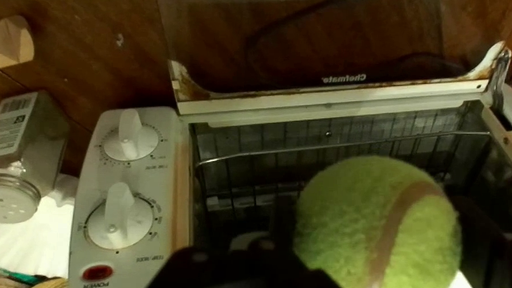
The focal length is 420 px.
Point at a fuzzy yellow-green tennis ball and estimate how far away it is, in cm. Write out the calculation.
Pixel: (377, 230)
Endpoints: (312, 179), (450, 282)
Size in pixels = √((450 − 312)² + (282 − 179)²) = 172 px
Physical size ≈ 5.8 cm
Depth = focal length × physical size / size in pixels = 420 × 5.8 / 172 = 14.2 cm
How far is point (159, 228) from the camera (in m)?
0.268
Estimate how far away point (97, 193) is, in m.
0.283
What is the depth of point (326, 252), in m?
0.136
